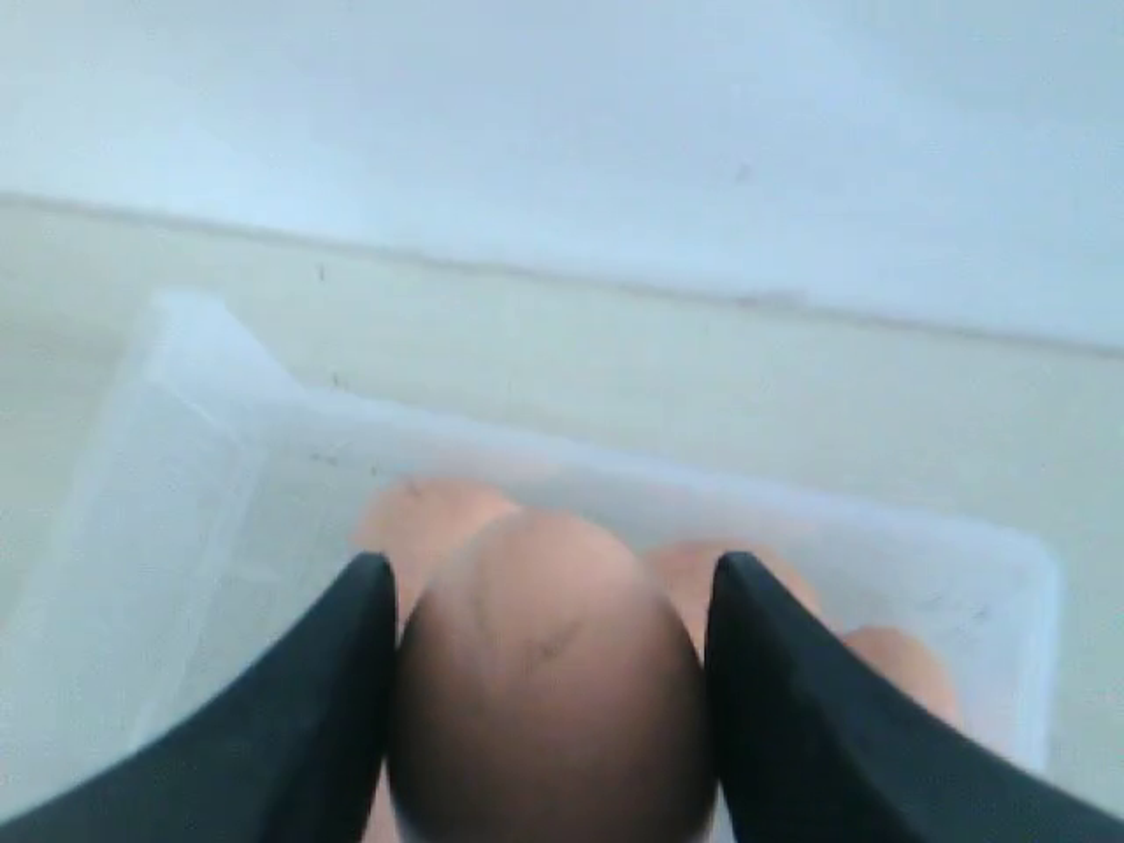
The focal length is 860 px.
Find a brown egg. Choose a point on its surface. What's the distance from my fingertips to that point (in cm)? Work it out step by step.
Where the fingertips would meet: pixel (555, 616), depth ~ 12.0 cm
Brown egg: pixel (552, 689), depth ~ 9.1 cm
Ahead = object depth - fingertip depth = 9.1 - 12.0 = -2.9 cm
Right of the fingertips ~ 0.0 cm
Down from the fingertips ~ 0.0 cm
Distance = sqrt(ahead**2 + right**2 + down**2) = sqrt((-2.9)**2 + 0.0**2 + 0.0**2) = 2.9 cm
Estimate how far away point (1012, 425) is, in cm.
25.8
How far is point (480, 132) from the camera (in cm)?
24.1
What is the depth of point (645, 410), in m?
0.276
